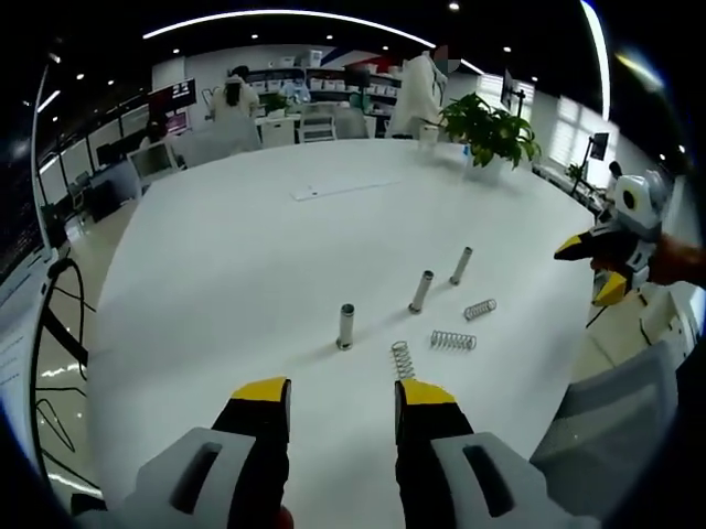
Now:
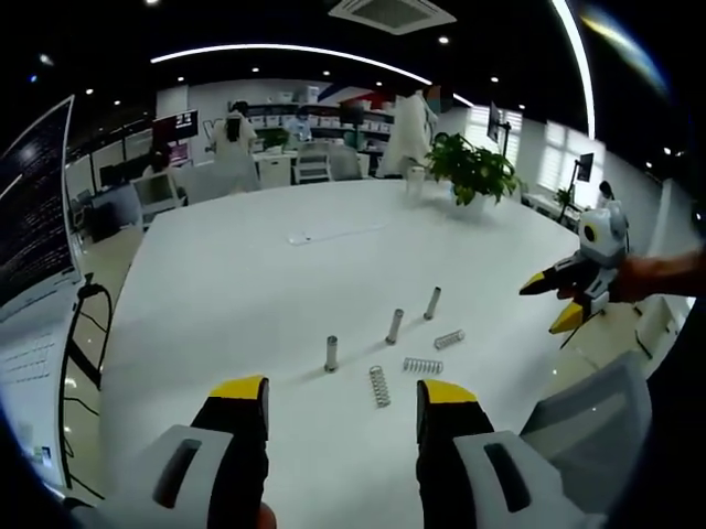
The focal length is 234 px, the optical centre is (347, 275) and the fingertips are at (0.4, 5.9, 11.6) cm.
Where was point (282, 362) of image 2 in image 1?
[288, 335]
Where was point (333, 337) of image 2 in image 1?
[349, 306]
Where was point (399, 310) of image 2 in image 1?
[428, 272]
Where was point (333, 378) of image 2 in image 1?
[349, 355]
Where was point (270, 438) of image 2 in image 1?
[291, 439]
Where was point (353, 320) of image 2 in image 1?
[369, 284]
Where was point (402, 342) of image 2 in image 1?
[427, 310]
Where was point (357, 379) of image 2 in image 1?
[378, 356]
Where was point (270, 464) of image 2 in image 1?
[290, 465]
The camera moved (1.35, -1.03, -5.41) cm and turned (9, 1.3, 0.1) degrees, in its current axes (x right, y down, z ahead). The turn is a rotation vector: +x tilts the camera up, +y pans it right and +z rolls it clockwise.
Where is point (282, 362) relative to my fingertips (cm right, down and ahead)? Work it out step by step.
In image 1: (288, 335)
Lens distortion: too large to triangulate
Depth by eye ≈ 28.0 cm
Right of the camera ≈ -8.3 cm
Down from the camera ≈ 11.3 cm
From the fingertips = (right, down, depth) - fingertips = (-8.3, 11.3, 28.0) - (0.4, 5.9, 11.6) = (-8.7, 5.4, 16.4) cm
Is that point where the fingertips would close? no
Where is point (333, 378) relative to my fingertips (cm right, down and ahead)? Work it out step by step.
In image 1: (349, 355)
Lens distortion: too large to triangulate
Depth by eye ≈ 26.7 cm
Right of the camera ≈ -1.6 cm
Down from the camera ≈ 12.7 cm
From the fingertips = (right, down, depth) - fingertips = (-1.6, 12.7, 26.7) - (0.4, 5.9, 11.6) = (-2.0, 6.8, 15.1) cm
Is that point where the fingertips would close? no
